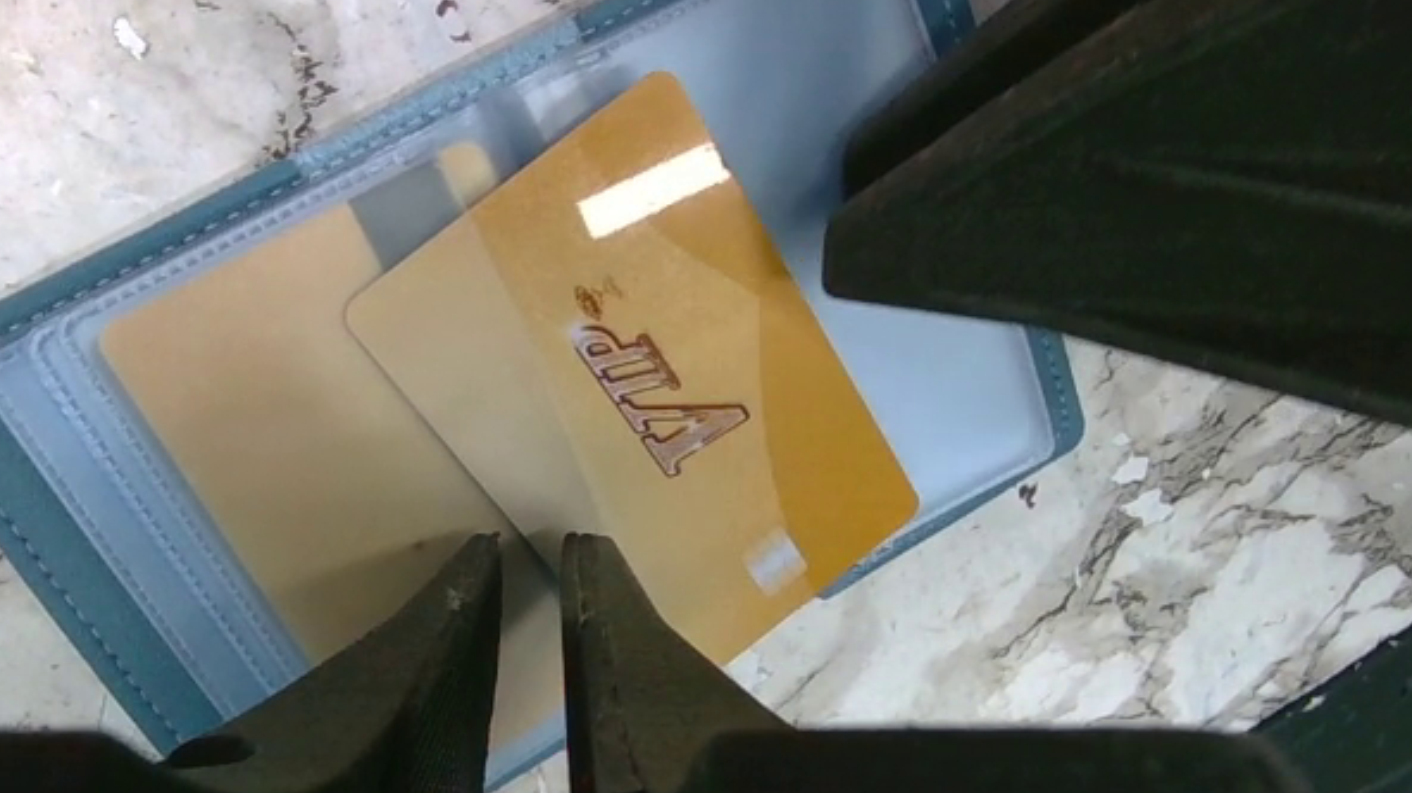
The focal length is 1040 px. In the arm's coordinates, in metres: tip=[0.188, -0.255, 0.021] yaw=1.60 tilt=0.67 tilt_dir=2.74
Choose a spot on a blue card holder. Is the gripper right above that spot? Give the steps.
Blue card holder: pixel (798, 20)
Where the gripper would land: (525, 548)
Error right in the picture ≈ 0.044 m
Error up in the picture ≈ 0.075 m
Picture right, in the arm's axes = (cos(yaw), sin(yaw)) = (cos(1.60), sin(1.60)) = (-0.029, 1.000)
Picture up, in the arm's axes = (-sin(yaw), cos(yaw)) = (-1.000, -0.029)
Move = error right × picture right + error up × picture up = 0.044 × (-0.029, 1.000) + 0.075 × (-1.000, -0.029) = (-0.076, 0.042) m
Goal = tip + move = (0.188, -0.255) + (-0.076, 0.042) = (0.112, -0.213) m
Distance to move = √((-0.076)² + 0.042²) = 0.087 m
Lined up (within 0.02 m)? 0.087 ≥ 0.02, so no
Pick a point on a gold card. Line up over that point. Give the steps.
Gold card: pixel (596, 336)
Where the gripper would land: (525, 548)
Error right in the picture ≈ 0.010 m
Error up in the picture ≈ 0.031 m
Picture right, in the arm's axes = (cos(yaw), sin(yaw)) = (cos(1.60), sin(1.60)) = (-0.029, 1.000)
Picture up, in the arm's axes = (-sin(yaw), cos(yaw)) = (-1.000, -0.029)
Move = error right × picture right + error up × picture up = 0.010 × (-0.029, 1.000) + 0.031 × (-1.000, -0.029) = (-0.031, 0.009) m
Goal = tip + move = (0.188, -0.255) + (-0.031, 0.009) = (0.157, -0.246) m
Distance to move = √((-0.031)² + 0.009²) = 0.032 m
Lined up to begin with (within 0.02 m)? 0.032 ≥ 0.02, so no
